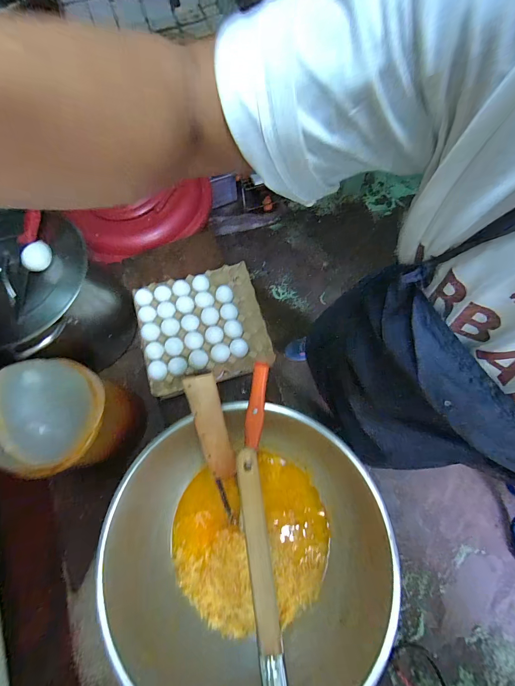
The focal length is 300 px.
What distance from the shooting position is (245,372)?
2.332ft

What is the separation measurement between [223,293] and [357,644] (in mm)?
706

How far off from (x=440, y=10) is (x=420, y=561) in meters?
1.478

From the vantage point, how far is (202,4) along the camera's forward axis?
114.2 centimetres

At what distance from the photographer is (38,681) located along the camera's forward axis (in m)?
0.534

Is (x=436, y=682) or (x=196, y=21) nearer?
(x=436, y=682)

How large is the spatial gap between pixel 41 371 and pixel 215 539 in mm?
442

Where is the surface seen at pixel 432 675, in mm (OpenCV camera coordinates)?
(587, 1119, 1020)

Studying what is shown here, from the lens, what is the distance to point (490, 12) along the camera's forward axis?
122 mm

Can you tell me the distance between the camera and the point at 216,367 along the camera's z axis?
68.9 centimetres

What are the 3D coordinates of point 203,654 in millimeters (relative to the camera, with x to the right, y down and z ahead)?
(-101, 581, 565)

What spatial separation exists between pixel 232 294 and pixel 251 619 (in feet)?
2.122

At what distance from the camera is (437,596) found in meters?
1.097

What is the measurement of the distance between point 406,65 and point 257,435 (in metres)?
0.495

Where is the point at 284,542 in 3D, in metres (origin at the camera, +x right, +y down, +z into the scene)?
(0.052, 0.386, 0.586)

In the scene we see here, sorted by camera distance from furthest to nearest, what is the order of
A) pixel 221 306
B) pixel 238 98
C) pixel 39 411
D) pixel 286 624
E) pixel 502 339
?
pixel 221 306, pixel 286 624, pixel 39 411, pixel 502 339, pixel 238 98

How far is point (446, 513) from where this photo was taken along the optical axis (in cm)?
117.0

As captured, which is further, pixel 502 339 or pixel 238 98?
pixel 502 339

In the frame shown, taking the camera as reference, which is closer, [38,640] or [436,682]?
[38,640]

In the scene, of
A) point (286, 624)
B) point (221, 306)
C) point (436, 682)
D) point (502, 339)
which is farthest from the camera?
point (436, 682)

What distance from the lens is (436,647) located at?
1.048 metres

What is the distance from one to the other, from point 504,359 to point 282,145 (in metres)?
0.198

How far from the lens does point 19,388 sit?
432 mm
